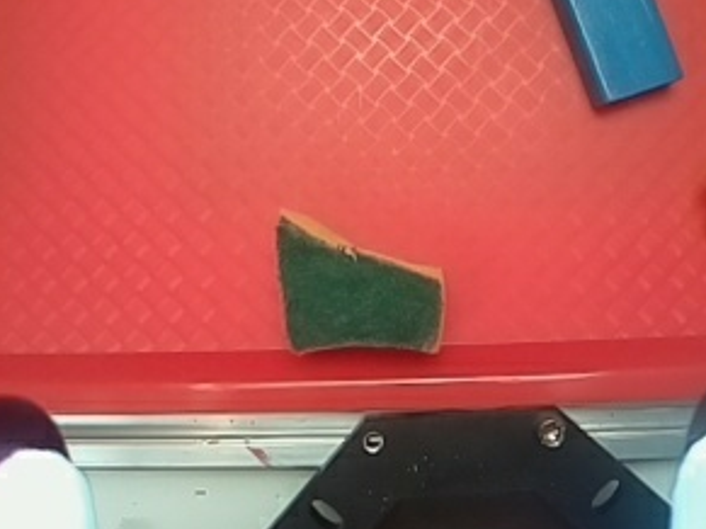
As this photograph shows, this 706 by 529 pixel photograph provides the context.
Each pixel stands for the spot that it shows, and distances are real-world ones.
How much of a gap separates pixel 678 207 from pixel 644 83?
47mm

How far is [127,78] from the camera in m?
0.28

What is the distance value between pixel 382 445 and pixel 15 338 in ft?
0.44

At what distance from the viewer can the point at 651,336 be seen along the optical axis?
0.921 ft

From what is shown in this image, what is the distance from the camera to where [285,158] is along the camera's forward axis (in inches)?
11.12

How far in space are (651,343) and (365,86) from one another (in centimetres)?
13.4

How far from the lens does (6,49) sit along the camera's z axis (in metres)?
0.28

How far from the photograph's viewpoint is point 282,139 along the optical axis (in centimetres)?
28.2

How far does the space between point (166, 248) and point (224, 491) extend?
8.8 cm

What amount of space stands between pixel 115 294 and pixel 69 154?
5.3 centimetres

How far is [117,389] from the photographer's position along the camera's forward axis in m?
0.28

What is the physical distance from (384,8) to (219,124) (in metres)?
0.07

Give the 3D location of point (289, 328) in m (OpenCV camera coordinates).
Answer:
(-0.020, 0.021, 0.259)

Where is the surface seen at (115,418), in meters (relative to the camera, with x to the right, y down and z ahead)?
(-0.083, 0.054, 0.288)

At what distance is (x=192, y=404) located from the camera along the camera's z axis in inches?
10.80

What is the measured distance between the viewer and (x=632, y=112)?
279 mm

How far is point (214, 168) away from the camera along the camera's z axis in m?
0.28

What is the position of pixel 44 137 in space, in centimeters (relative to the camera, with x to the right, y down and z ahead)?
(-11.1, -4.5, 28.4)
